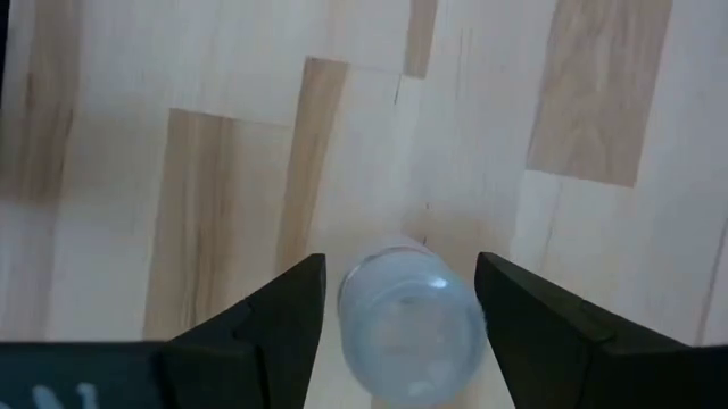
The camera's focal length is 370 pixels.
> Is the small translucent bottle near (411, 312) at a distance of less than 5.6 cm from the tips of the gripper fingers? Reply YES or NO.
YES.
